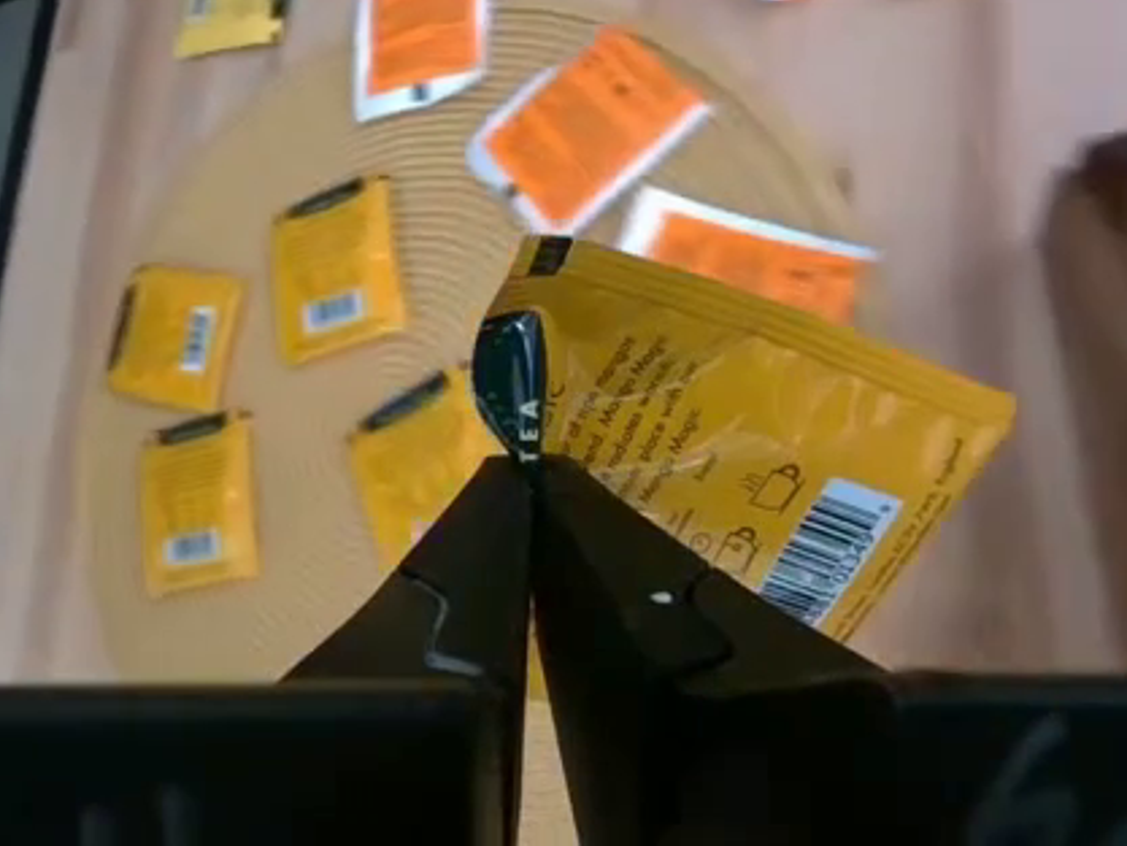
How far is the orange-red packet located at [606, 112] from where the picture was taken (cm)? 33.6 cm
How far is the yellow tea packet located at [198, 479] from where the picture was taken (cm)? 39.6 cm
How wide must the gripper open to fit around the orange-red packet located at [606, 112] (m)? 0.076 m
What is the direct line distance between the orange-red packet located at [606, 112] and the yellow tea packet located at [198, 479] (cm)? 23.8 cm
